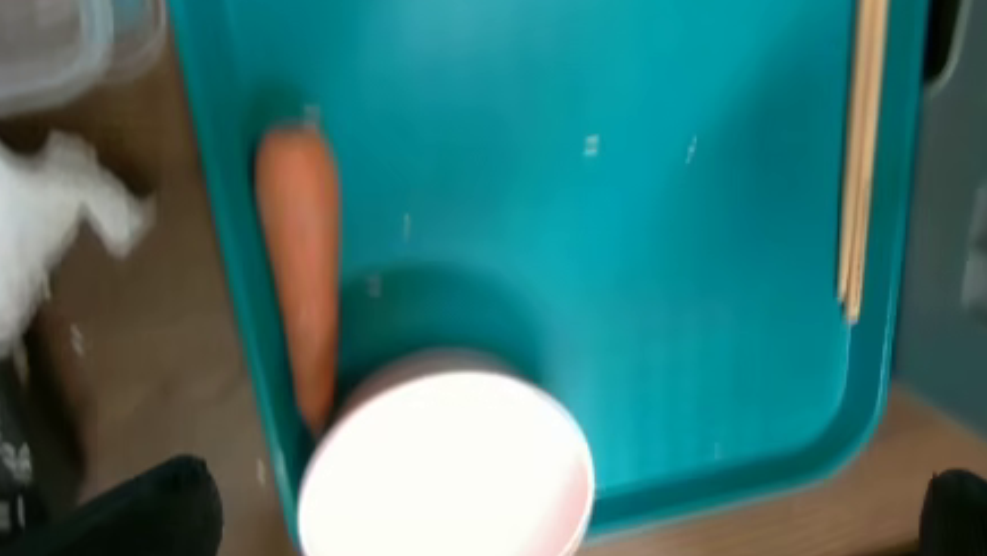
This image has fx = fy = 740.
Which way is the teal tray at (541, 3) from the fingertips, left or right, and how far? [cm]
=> left 1.1cm
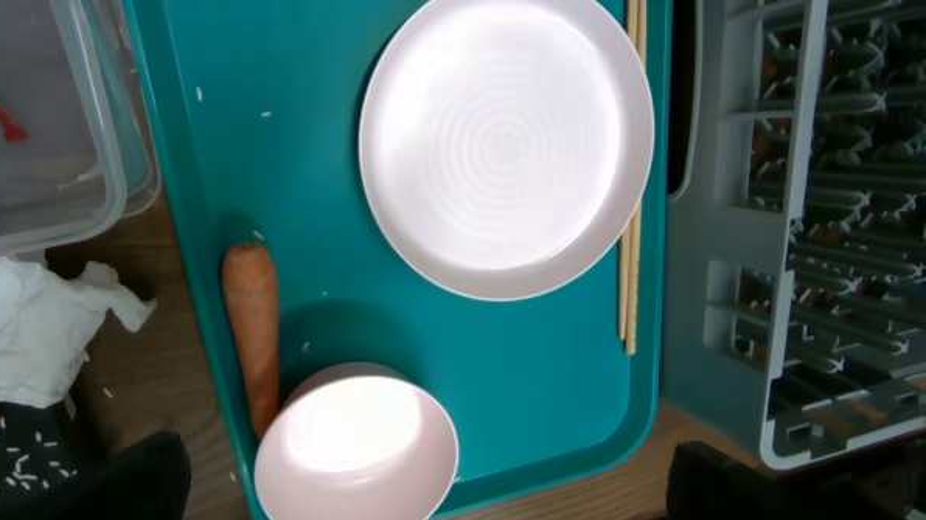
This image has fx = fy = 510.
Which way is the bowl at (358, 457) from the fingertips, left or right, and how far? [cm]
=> left 4.7cm
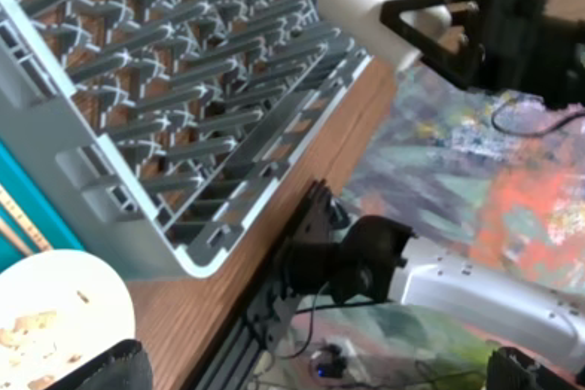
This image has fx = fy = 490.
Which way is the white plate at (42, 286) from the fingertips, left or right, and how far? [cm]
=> left 19.2cm
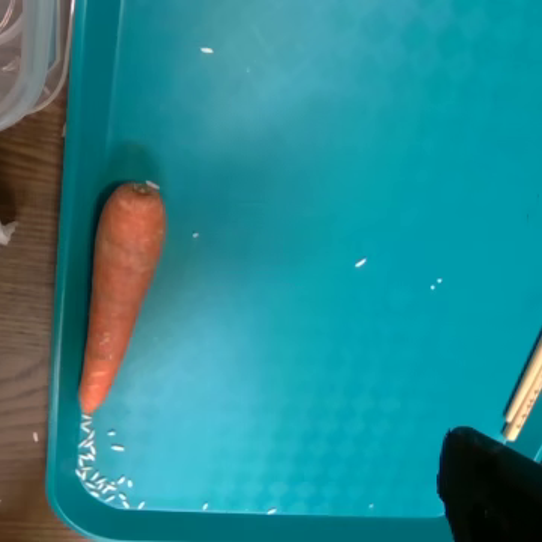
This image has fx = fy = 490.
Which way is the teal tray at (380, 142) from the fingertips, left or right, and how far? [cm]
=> right 8.2cm
